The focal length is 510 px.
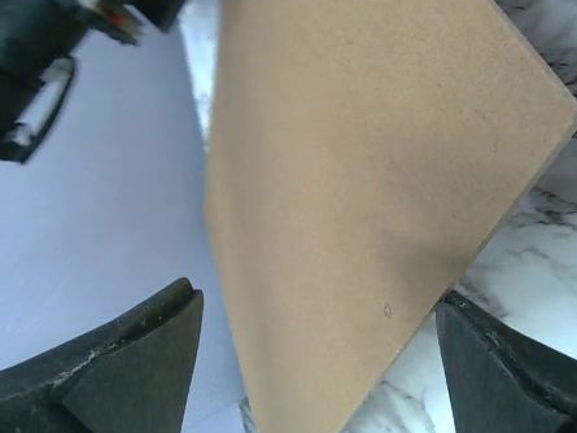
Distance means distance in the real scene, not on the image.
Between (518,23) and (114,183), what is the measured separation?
0.441 m

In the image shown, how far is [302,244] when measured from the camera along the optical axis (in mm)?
263

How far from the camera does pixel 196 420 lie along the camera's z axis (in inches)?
25.25

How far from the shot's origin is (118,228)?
0.544 metres

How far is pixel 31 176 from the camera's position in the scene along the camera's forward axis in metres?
0.500

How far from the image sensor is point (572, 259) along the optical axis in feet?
0.590

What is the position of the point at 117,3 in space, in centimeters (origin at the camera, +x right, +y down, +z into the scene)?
(-9.6, -12.0, 30.1)

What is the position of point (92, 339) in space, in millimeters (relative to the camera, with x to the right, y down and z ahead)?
(-40, 25, 106)

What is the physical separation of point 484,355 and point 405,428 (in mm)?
253

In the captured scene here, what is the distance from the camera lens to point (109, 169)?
528 millimetres

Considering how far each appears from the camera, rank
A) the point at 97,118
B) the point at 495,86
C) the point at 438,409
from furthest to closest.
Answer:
the point at 97,118 > the point at 438,409 > the point at 495,86

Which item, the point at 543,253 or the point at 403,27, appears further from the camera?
the point at 543,253

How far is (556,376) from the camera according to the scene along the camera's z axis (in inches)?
3.05

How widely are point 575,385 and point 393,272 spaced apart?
109mm

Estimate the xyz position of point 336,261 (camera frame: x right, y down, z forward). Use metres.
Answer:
(0.022, 0.020, 0.226)

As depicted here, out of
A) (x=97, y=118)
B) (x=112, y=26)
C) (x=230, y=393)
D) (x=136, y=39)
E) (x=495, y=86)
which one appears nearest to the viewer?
(x=495, y=86)

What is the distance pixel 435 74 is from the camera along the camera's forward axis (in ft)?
0.494

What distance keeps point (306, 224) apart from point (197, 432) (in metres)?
0.490

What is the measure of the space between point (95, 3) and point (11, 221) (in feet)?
0.936

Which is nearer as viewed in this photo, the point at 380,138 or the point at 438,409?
the point at 380,138

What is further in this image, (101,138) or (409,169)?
(101,138)

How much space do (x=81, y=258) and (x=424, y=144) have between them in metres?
0.458

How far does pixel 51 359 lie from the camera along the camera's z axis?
95 millimetres
